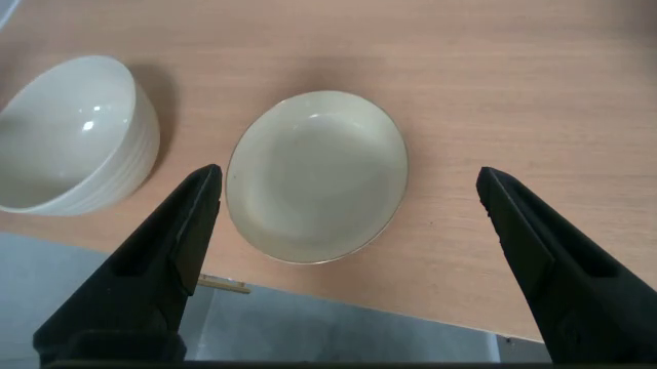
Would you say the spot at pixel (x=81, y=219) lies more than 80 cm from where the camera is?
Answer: Nope
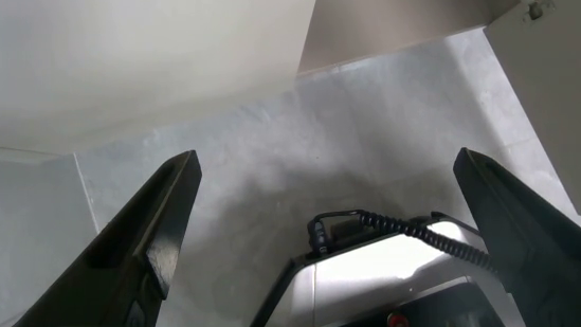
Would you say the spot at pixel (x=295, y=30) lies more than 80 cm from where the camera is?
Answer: Nope
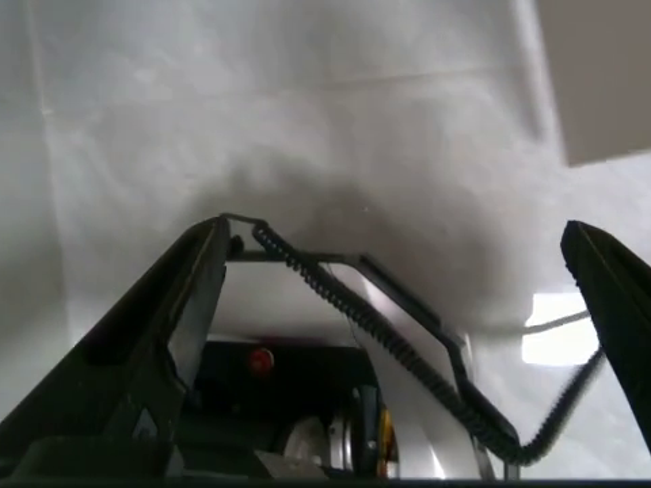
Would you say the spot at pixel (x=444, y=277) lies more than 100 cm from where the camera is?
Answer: Nope
